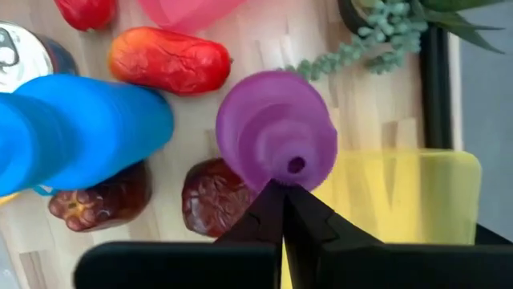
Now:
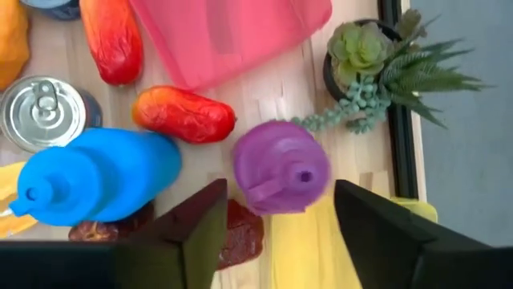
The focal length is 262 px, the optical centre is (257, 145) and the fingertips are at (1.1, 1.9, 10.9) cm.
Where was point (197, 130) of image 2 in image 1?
[185, 78]
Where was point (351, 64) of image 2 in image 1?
out of view
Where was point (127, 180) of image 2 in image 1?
[91, 142]
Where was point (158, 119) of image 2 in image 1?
[138, 68]
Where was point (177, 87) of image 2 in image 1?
[157, 27]
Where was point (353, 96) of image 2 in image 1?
[377, 22]
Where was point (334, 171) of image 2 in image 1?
[352, 122]
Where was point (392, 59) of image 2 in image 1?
out of view
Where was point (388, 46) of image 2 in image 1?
out of view
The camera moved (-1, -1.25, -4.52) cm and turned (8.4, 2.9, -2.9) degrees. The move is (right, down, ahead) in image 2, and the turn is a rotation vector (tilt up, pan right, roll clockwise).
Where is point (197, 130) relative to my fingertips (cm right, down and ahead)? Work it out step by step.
Match in image 1: (185, 78)
Lens distortion: small
Corrected for the turn = (185, 78) rotated by (-8.4, -2.9, 2.9) degrees = (175, 113)
Shift in x = 175 - 197 = -22 px
Pixels from centre = 175 - 257 = -82 px
Depth = (focal length × move right - pixels from centre × move ahead) / shift = (262 × (-1) - (-82) × (-4.52)) / (-22) = (-262 - 370.64) / (-22) = -632.64 / (-22) = 28.8 cm
Right of the camera = (x - centre x) × depth / focal length = (197 - 257) × 28.8 / 262 = -6.6 cm
Down from the camera = (y - centre y) × depth / focal length = (130 - 145) × 28.8 / 262 = -1.6 cm
Offset = (right, down, depth) - fingertips = (-6.6, -1.6, 28.8) - (1.1, 1.9, 10.9) = (-7.7, -3.5, 17.9) cm
Between the fingers? no
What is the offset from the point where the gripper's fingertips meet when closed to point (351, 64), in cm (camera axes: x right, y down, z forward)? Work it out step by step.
Match in image 1: out of view, so can't triangulate
Depth by eye ≈ 27.4 cm
Right of the camera = (x - centre x) × depth / focal length = (351 - 257) × 27.4 / 262 = 9.8 cm
Down from the camera = (y - centre y) × depth / focal length = (64 - 145) × 27.4 / 262 = -8.5 cm
Offset = (right, down, depth) - fingertips = (9.8, -8.5, 27.4) - (1.1, 1.9, 10.9) = (8.7, -10.4, 16.5) cm
Between the fingers? no
